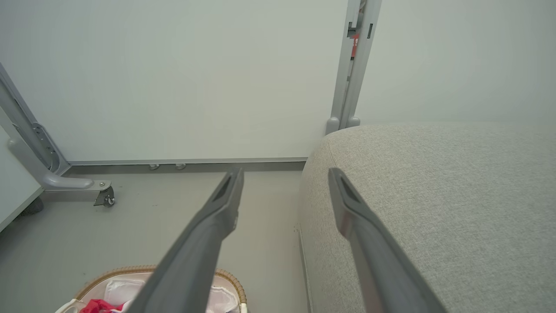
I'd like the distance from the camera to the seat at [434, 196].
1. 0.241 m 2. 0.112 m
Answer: 1.
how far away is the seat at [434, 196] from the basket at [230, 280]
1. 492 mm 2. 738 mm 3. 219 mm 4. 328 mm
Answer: 4.
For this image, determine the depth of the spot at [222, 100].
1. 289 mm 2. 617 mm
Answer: 2.
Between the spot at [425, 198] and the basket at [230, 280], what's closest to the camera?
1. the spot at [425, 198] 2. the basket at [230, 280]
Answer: 1.
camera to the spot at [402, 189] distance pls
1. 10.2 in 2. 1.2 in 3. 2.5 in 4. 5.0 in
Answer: 1.
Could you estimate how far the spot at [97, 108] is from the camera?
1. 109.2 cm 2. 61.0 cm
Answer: 2.
